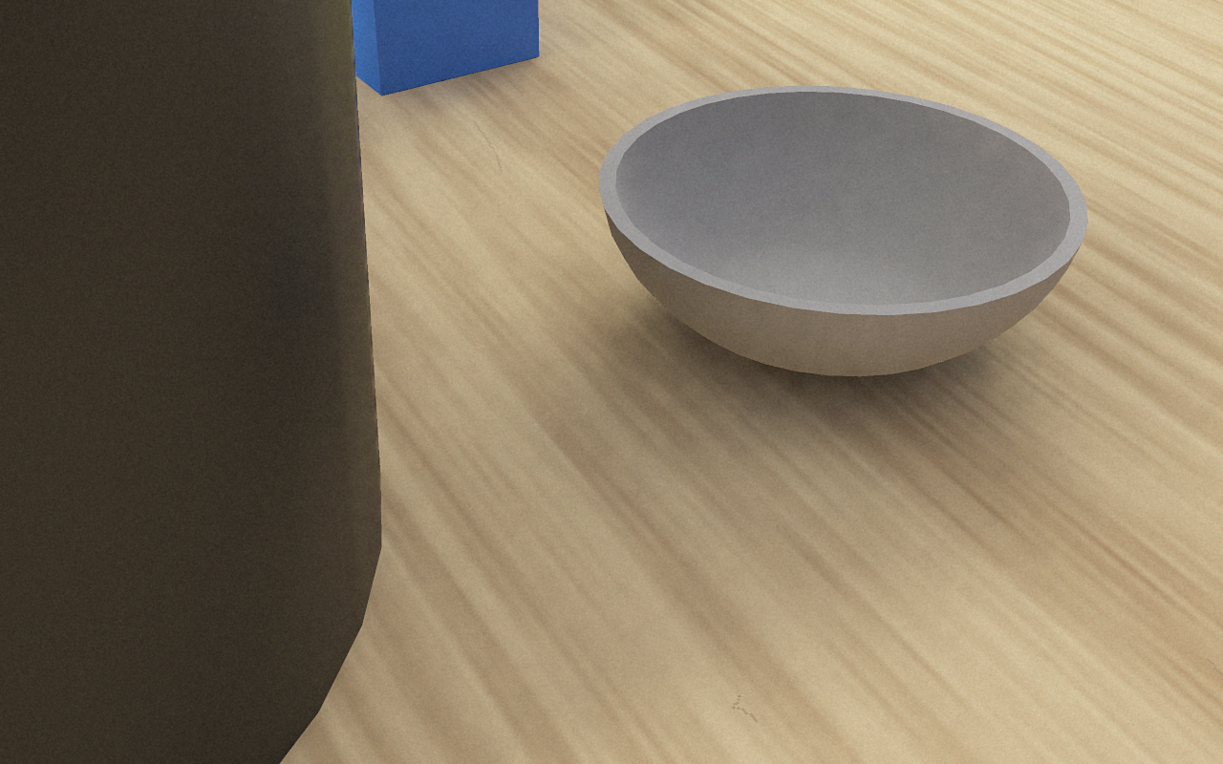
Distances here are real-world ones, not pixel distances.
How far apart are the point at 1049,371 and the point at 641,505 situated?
8.4cm

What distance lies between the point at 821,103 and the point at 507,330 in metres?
0.082

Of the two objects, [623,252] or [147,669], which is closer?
[147,669]

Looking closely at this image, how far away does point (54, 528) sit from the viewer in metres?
0.141

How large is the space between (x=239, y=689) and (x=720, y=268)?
0.465ft

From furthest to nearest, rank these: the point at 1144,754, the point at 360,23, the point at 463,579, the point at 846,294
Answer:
the point at 360,23 > the point at 846,294 > the point at 463,579 > the point at 1144,754

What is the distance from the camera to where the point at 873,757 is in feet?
0.640

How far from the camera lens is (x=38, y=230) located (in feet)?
0.416

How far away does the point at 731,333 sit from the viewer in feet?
0.809

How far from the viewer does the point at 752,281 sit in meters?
0.285

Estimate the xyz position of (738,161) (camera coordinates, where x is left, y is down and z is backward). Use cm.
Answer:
(-2.6, -4.5, -30.1)

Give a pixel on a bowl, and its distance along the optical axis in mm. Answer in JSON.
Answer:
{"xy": [840, 224], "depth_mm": 301}

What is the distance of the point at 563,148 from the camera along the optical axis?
13.35 inches

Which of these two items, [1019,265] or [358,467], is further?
[1019,265]

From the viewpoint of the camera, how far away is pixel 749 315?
0.785 feet

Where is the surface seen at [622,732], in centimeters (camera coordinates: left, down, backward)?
(-0.1, 4.7, -19.8)

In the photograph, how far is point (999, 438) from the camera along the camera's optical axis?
0.827 ft

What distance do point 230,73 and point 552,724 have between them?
0.321 feet
